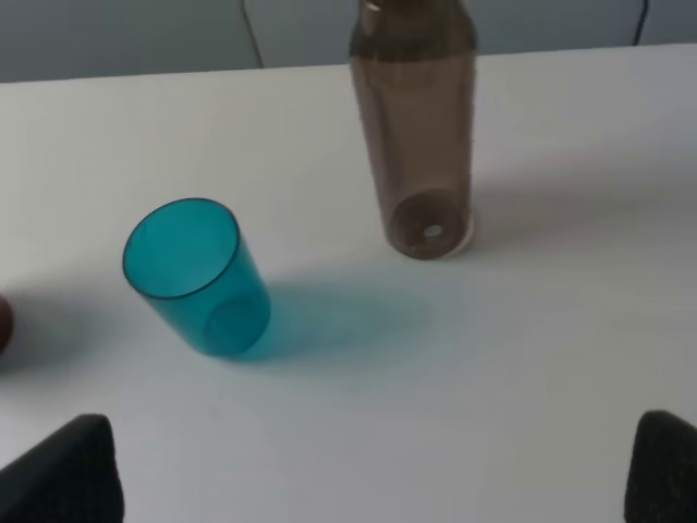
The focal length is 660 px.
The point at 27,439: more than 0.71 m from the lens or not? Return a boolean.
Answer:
false
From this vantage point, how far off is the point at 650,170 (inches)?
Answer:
~19.1 in
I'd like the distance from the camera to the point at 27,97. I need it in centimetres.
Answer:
~62.0 cm
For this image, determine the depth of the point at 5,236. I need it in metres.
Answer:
~0.533 m
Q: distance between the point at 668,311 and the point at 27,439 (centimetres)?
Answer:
~42.2 cm
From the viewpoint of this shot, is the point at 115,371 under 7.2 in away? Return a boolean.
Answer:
false
